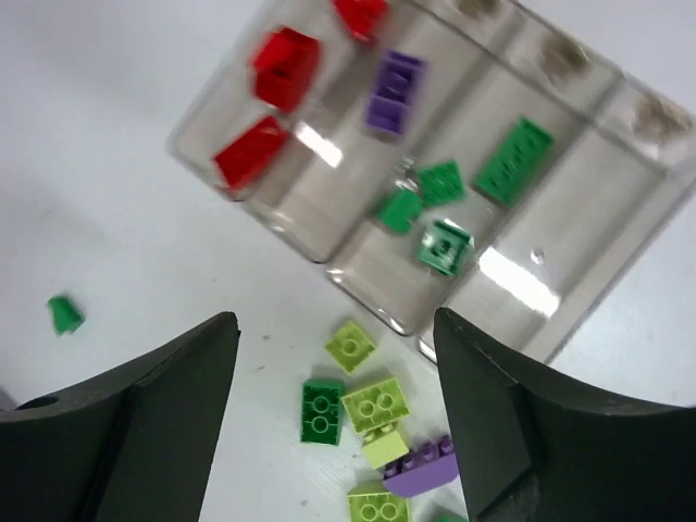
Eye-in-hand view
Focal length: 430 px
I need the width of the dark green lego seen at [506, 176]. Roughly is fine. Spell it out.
Three centimetres.
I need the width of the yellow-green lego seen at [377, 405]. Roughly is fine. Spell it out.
Three centimetres.
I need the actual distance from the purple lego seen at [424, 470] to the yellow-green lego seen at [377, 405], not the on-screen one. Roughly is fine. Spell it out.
Six centimetres.
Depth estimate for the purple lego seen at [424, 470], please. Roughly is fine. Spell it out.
Thirty-two centimetres.
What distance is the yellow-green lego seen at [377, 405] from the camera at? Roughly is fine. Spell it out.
Thirty-four centimetres.
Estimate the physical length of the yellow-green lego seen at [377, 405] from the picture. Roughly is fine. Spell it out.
Five centimetres.
